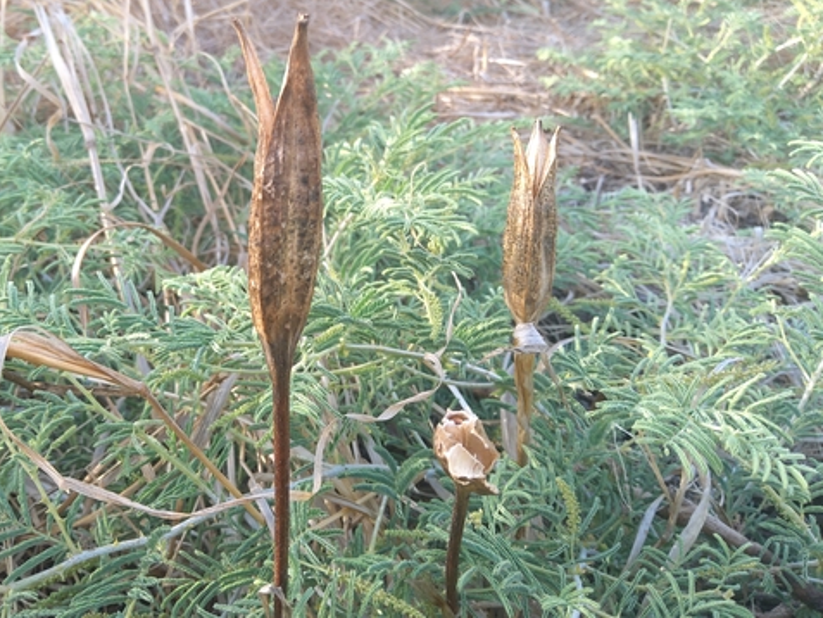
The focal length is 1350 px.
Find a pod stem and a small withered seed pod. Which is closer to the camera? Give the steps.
Pod stem: pixel (280, 484), depth ≈ 31.7 cm
Small withered seed pod: pixel (530, 237), depth ≈ 37.8 cm
Comparison: 31.7 < 37.8
Closer: pod stem
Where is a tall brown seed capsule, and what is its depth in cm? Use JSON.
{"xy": [285, 247], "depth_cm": 30.4}
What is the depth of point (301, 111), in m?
0.290
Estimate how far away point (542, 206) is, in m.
0.374
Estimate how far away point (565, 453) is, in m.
0.448
